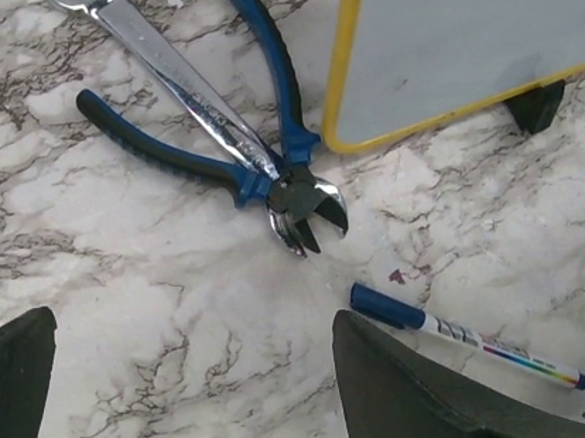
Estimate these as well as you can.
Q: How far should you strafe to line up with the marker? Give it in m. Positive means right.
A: +0.145
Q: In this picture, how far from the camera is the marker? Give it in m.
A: 0.304
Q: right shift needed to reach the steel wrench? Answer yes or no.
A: no
